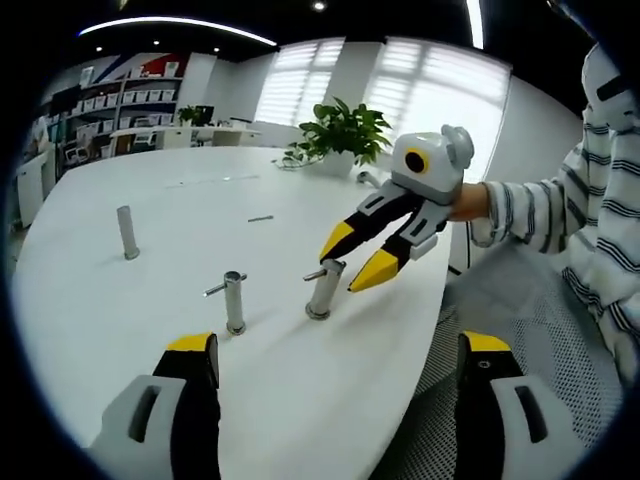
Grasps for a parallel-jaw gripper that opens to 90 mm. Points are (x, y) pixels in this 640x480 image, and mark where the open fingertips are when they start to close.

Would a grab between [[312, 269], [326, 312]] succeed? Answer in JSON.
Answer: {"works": true}

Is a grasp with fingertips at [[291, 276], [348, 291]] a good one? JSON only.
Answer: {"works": true}

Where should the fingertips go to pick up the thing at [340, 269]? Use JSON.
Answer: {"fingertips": [[316, 268], [344, 312]]}

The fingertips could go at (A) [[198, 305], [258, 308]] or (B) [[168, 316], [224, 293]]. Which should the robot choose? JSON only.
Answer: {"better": "A", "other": "finger_hits_object"}

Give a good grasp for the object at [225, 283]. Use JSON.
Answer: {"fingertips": [[220, 281], [238, 334]]}

